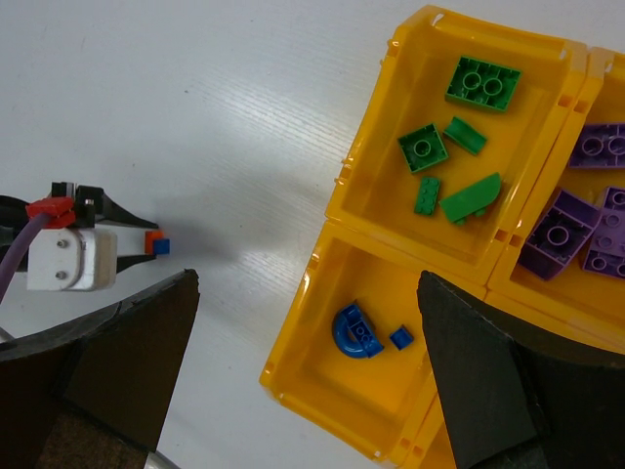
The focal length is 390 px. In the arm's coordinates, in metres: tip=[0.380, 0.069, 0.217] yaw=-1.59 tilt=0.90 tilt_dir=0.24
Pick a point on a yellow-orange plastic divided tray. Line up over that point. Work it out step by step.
Yellow-orange plastic divided tray: pixel (378, 403)
Spot straight below the gripper: (369, 257)
Error right in the image: about -0.007 m, after correcting for the viewing angle (in raw pixels, the point is right of the landing spot)
Error up in the image: about -0.138 m
Image right, in the arm's axes = (cos(yaw), sin(yaw)) = (cos(-1.59), sin(-1.59)) = (-0.019, -1.000)
Image up, in the arm's axes = (-sin(yaw), cos(yaw)) = (1.000, -0.019)
Move = error right * image right + error up * image up = -0.007 * (-0.019, -1.000) + (-0.138) * (1.000, -0.019) = (-0.138, 0.010) m
New position = tip + move = (0.380, 0.069) + (-0.138, 0.010) = (0.242, 0.079) m
Length of the move = sqrt((-0.138)^2 + 0.010^2) = 0.138 m
Lined up before moving (within 0.02 m)? 0.138 >= 0.02, so no
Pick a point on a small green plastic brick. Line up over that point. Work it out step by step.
Small green plastic brick: pixel (480, 83)
Spot straight below the gripper: (369, 257)
Error right in the image: about 0.076 m
Error up in the image: about 0.132 m
Image right, in the arm's axes = (cos(yaw), sin(yaw)) = (cos(-1.59), sin(-1.59)) = (-0.019, -1.000)
Image up, in the arm's axes = (-sin(yaw), cos(yaw)) = (1.000, -0.019)
Move = error right * image right + error up * image up = 0.076 * (-0.019, -1.000) + 0.132 * (1.000, -0.019) = (0.131, -0.079) m
New position = tip + move = (0.380, 0.069) + (0.131, -0.079) = (0.511, -0.010) m
Length of the move = sqrt(0.131^2 + (-0.079)^2) = 0.153 m
Lined up before moving (within 0.02 m)? 0.153 >= 0.02, so no
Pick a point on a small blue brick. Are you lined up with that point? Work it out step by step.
Small blue brick: pixel (400, 337)
Spot straight below the gripper: (369, 257)
Error right in the image: about 0.013 m
Error up in the image: about -0.075 m
Image right, in the arm's axes = (cos(yaw), sin(yaw)) = (cos(-1.59), sin(-1.59)) = (-0.019, -1.000)
Image up, in the arm's axes = (-sin(yaw), cos(yaw)) = (1.000, -0.019)
Move = error right * image right + error up * image up = 0.013 * (-0.019, -1.000) + (-0.075) * (1.000, -0.019) = (-0.075, -0.012) m
New position = tip + move = (0.380, 0.069) + (-0.075, -0.012) = (0.305, 0.057) m
Length of the move = sqrt((-0.075)^2 + (-0.012)^2) = 0.076 m
Lined up (within 0.02 m)? 0.076 >= 0.02, so no
